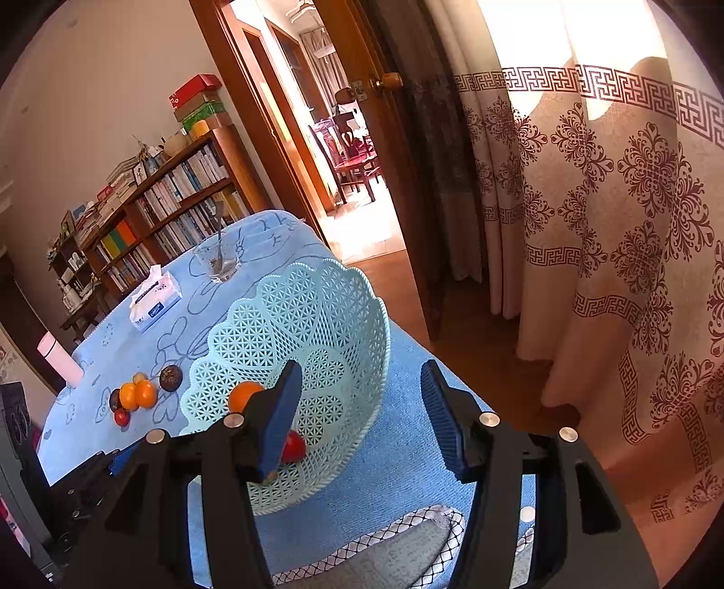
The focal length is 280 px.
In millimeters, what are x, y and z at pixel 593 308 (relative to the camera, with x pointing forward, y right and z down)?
(388, 444, 23)

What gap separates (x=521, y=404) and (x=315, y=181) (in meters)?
2.374

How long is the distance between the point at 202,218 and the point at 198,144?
0.437 meters

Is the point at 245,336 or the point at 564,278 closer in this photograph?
the point at 245,336

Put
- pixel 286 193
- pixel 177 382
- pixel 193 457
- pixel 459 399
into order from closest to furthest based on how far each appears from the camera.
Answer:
pixel 193 457, pixel 459 399, pixel 177 382, pixel 286 193

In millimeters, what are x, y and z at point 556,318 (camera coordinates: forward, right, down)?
(622, 543, 60)

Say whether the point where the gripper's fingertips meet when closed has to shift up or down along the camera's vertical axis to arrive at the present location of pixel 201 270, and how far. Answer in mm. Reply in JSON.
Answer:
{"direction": "up", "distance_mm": 94}

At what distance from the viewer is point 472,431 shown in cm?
7.3

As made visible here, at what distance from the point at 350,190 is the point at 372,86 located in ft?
8.203

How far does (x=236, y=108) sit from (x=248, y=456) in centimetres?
157.8

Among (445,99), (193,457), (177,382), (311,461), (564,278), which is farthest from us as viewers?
(445,99)

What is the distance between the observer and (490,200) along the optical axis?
727 millimetres

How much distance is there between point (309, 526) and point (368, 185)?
274.5cm

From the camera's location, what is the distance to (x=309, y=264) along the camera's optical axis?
348 mm

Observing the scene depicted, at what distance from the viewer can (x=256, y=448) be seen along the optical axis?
6.9 cm

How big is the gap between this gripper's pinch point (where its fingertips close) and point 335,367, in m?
0.103

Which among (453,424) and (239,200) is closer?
(453,424)

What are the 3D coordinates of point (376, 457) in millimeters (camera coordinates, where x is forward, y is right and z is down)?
(164, 12, 108)

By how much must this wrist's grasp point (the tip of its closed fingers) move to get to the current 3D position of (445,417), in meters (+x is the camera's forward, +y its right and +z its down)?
(-0.044, 0.028, 0.004)

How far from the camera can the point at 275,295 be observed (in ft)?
0.889

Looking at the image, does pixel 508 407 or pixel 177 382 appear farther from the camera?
pixel 508 407

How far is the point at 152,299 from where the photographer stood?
0.445 metres

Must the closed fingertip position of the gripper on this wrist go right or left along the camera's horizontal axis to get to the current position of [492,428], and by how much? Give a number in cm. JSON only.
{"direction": "right", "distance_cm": 3.9}

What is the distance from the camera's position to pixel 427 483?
140 millimetres

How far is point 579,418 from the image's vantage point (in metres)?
0.571

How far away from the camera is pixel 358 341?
219 millimetres

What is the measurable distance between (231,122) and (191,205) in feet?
1.614
